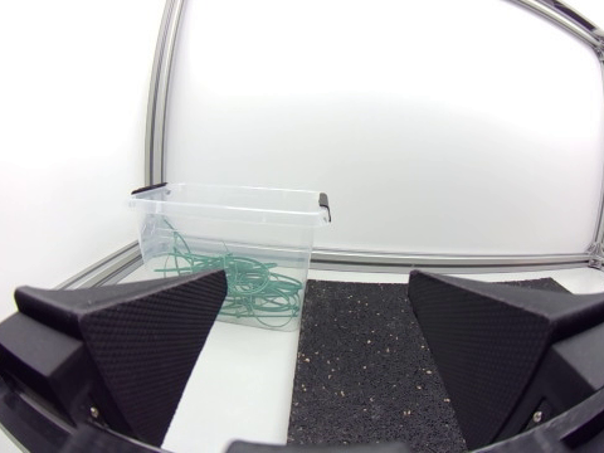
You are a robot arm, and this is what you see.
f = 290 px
How far does the camera sit from the point at column 553, row 215? Give it in mm. Format: JSON -> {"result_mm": 588}
Of the point at column 150, row 69 and the point at column 97, row 218, which has the smaller depth? Format: JSON -> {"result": "point at column 97, row 218"}
Which one is deeper in the image, the point at column 87, row 198 or the point at column 364, row 134? Format: JSON -> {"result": "point at column 364, row 134"}
Find the real distance, not the image one, between the point at column 553, row 215 and the point at column 345, row 368. Give it in mm. Format: JSON -> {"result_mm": 755}
The point at column 345, row 368 nearer to the lens than the point at column 525, row 271? Format: JSON -> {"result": true}
In the actual world, the point at column 87, row 198 is how far from the point at column 97, row 218? Give it in mm. Format: JSON -> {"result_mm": 50}
